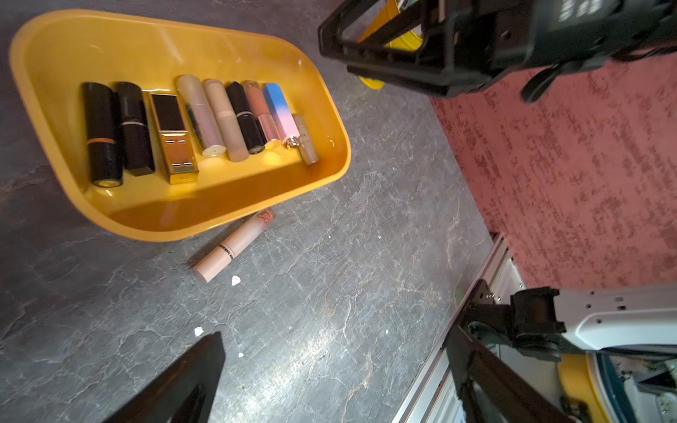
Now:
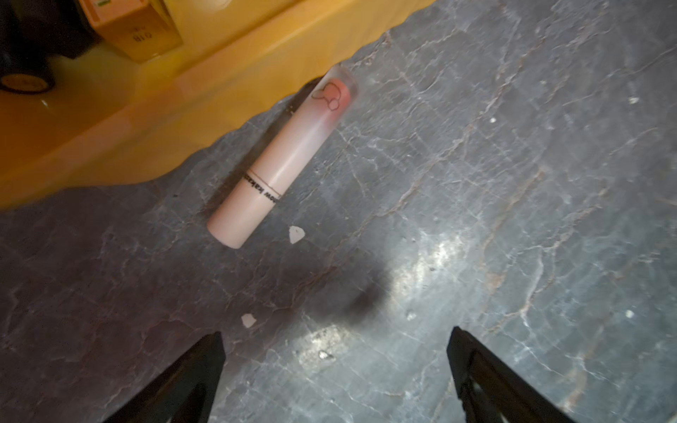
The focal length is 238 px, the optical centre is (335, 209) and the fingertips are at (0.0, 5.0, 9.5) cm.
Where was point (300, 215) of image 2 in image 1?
[239, 270]
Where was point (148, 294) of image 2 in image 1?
[134, 311]
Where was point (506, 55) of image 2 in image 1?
[334, 212]
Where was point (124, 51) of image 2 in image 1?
[171, 180]
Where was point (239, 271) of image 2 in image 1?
[199, 300]
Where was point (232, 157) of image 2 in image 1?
[208, 236]
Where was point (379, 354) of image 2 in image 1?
[273, 353]
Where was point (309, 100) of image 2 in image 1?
[255, 217]
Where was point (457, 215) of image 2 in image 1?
[314, 278]
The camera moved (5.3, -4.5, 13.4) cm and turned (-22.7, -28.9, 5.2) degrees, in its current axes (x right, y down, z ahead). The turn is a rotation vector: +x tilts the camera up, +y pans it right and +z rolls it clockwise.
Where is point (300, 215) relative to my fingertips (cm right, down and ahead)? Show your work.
In image 1: (239, 270)
Lens distortion: small
Corrected for the turn = (239, 270) rotated by (22.7, 28.9, -5.2) degrees = (367, 174)
Parallax in x = 367 - 300 = 67 px
Pixels from centre = 367 - 335 = 32 px
Depth = (focal length * move right - pixels from centre * move ahead) / parallax = (238 * 5.3 - 32 * 13.4) / 67 = (1261.4 - 428.8) / 67 = 832.6 / 67 = 12.4 cm
Right of the camera = (x - centre x) * depth / focal length = (300 - 335) * 12.4 / 238 = -1.8 cm
Down from the camera = (y - centre y) * depth / focal length = (215 - 209) * 12.4 / 238 = 0.3 cm
From the fingertips = (right, down, depth) - fingertips = (-1.8, 0.3, 12.4) - (0.0, 5.0, 9.5) = (-1.8, -4.7, 2.9) cm
Is that point where the fingertips would close? no
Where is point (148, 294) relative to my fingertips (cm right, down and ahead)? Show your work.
In image 1: (134, 311)
Lens distortion: small
Corrected for the turn = (134, 311) rotated by (22.7, 28.9, -5.2) degrees = (299, 208)
Parallax in x = 299 - 148 = 151 px
Pixels from centre = 299 - 335 = -36 px
Depth = (focal length * move right - pixels from centre * move ahead) / parallax = (238 * 5.3 - (-36) * 13.4) / 151 = (1261.4 - (-482.4)) / 151 = 1743.8 / 151 = 11.5 cm
Right of the camera ≈ -9.1 cm
Down from the camera ≈ 3.8 cm
From the fingertips = (right, down, depth) - fingertips = (-9.1, 3.8, 11.5) - (0.0, 5.0, 9.5) = (-9.1, -1.2, 2.0) cm
Is that point where the fingertips would close? no
